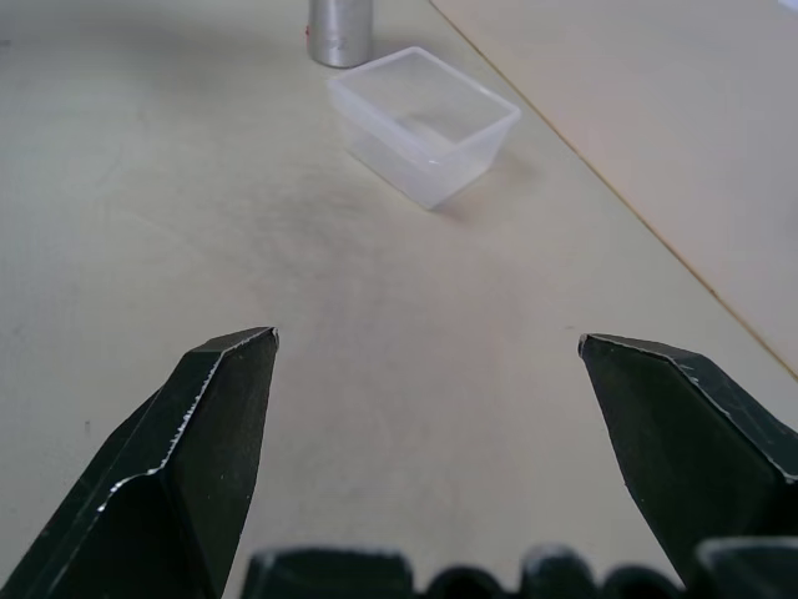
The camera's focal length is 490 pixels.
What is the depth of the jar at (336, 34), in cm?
37.1
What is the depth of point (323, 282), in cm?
25.2
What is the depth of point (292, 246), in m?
0.264
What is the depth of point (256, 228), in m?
0.268
